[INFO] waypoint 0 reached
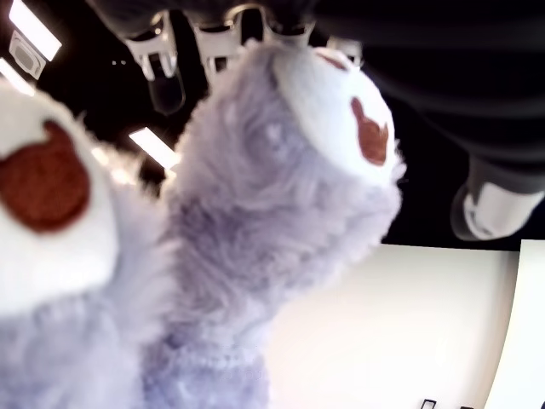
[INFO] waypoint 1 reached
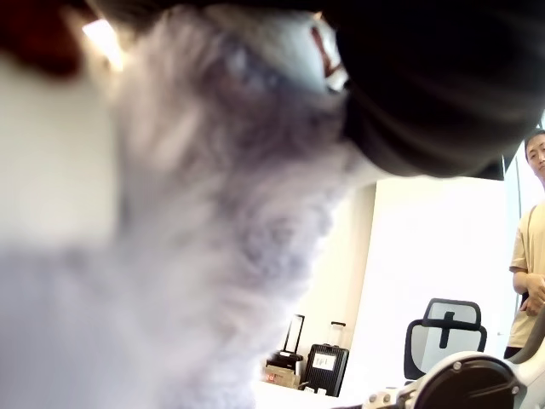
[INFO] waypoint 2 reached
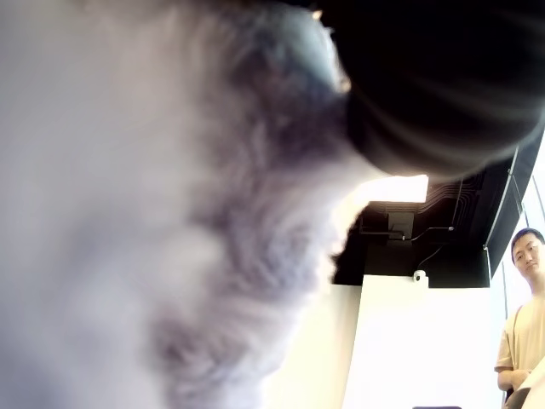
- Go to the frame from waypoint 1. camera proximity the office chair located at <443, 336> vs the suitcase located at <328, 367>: the office chair
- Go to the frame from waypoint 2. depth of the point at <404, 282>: 3.4 m
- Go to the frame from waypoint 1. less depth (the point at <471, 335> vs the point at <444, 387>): the point at <444, 387>
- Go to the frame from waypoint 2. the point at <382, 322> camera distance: 3.2 m
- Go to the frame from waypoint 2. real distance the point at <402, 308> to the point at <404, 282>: 0.3 m
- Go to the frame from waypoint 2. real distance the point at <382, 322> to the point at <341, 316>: 0.5 m
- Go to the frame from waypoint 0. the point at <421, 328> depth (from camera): 3.2 m
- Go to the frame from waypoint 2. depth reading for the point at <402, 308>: 3.2 m
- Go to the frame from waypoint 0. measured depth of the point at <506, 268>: 2.8 m
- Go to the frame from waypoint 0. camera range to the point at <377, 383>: 3.2 m
